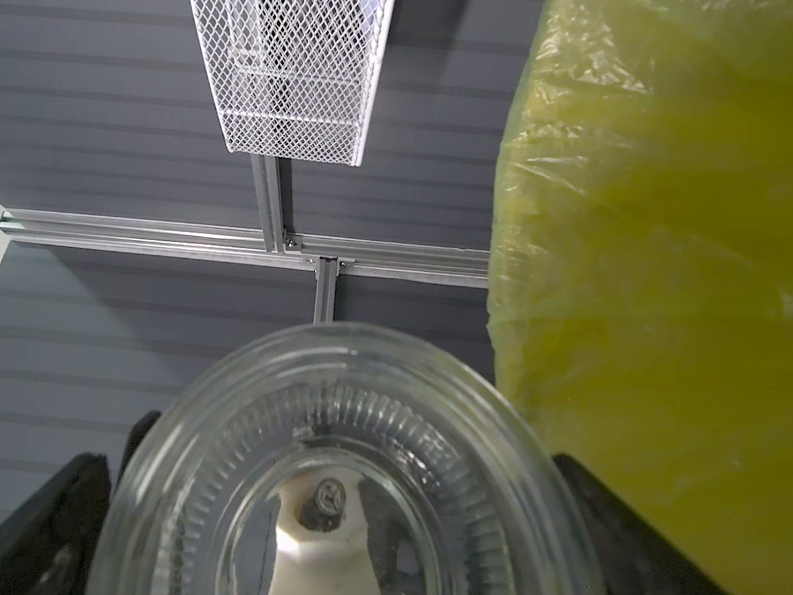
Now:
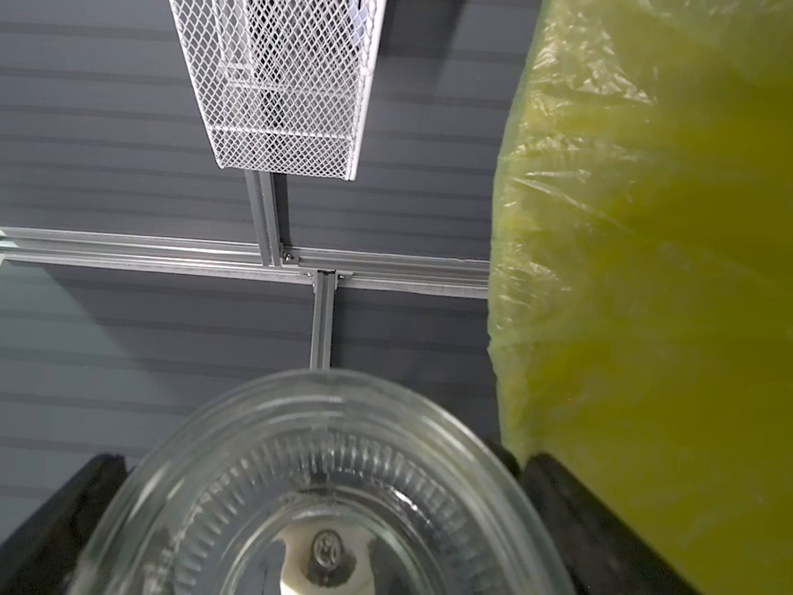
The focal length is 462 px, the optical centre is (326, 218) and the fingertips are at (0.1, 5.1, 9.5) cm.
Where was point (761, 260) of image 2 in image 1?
[747, 244]
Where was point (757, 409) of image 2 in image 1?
[739, 382]
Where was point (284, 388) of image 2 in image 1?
[296, 342]
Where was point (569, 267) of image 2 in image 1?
[566, 248]
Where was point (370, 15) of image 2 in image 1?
[380, 4]
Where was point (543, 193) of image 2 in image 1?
[543, 179]
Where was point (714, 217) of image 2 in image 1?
[704, 203]
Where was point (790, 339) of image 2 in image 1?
[773, 319]
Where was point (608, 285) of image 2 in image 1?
[602, 266]
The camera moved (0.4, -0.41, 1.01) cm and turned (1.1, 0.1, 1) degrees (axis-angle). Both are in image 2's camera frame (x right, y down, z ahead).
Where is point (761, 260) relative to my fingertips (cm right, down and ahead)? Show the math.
Same point in image 1: (747, 244)
Lens distortion: small, but non-square pixels can throw off triangulation
Estimated depth ≈ 16.3 cm
Right of the camera = (x - centre x) · depth / focal length = (761 - 326) · 16.3 / 462 = 15.3 cm
Down from the camera = (y - centre y) · depth / focal length = (260 - 218) · 16.3 / 462 = 1.5 cm
From the fingertips = (right, down, depth) - fingertips = (15.3, 1.5, 16.3) - (0.1, 5.1, 9.5) = (15.2, -3.6, 6.8) cm
Would closing now pinch that exact spot? no
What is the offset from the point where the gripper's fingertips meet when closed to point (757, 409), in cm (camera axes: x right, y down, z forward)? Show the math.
Same point in image 1: (739, 382)
Lens distortion: small
With the camera's turn undone = (739, 382) rotated by (-1.1, -0.1, -1) degrees = (743, 385)
Shift in y = 385 - 409 = -24 px
Pixels from centre = 385 - 218 = 167 px
Depth = (focal length · move down - pixels from centre · move ahead) / shift = (462 · (-0.41) - 167 · 1.01) / (-24) = (-189.42 - 168.67) / (-24) = -358.09 / (-24) = 14.9 cm
Right of the camera ≈ 13.9 cm
Down from the camera ≈ 5.8 cm
From the fingertips = (right, down, depth) - fingertips = (13.9, 5.8, 14.9) - (0.1, 5.1, 9.5) = (13.8, 0.7, 5.4) cm
Would closing now pinch that exact spot? no
